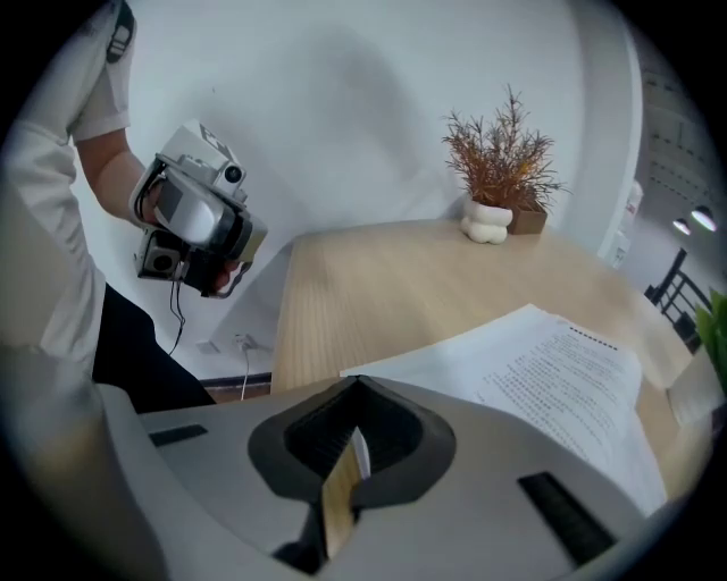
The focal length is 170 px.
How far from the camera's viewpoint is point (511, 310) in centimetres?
17.1

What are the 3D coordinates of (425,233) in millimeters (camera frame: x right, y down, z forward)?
(150, -137, 369)

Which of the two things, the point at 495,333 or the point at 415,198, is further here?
the point at 415,198

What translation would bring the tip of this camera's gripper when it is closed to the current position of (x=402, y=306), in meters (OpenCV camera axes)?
(0.056, -0.036, 0.087)

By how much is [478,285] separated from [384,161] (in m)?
0.353

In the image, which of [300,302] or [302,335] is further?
[300,302]

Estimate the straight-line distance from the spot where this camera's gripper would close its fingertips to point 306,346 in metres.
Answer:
0.071

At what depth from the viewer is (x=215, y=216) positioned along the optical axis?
0.062 m

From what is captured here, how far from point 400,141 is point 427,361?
1.524 ft

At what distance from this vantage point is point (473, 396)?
3.99 inches

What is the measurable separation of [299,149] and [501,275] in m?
0.463

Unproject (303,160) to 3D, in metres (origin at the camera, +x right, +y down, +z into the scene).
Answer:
(-0.125, -0.294, 0.316)

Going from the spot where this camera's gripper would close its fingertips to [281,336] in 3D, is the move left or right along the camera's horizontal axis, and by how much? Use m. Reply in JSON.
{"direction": "left", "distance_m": 0.078}

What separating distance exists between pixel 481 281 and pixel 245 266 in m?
0.285

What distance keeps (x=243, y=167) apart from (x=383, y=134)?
1.069 feet

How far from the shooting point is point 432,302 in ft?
0.641

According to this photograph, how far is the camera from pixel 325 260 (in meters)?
0.297

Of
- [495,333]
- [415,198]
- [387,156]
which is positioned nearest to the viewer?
[495,333]

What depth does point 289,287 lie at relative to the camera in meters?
0.241

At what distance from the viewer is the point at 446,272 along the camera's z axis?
241 mm

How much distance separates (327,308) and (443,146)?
50.3 centimetres

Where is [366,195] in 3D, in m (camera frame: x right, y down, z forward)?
(0.015, -0.243, 0.398)

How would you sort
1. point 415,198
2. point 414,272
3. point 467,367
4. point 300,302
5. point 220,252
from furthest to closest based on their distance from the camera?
point 415,198 > point 414,272 > point 300,302 > point 467,367 > point 220,252

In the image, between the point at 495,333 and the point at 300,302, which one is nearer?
the point at 495,333

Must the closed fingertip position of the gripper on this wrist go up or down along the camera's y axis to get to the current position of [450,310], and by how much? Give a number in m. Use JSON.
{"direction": "up", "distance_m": 0.033}

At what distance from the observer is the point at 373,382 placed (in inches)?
3.82

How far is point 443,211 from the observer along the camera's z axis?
463 millimetres
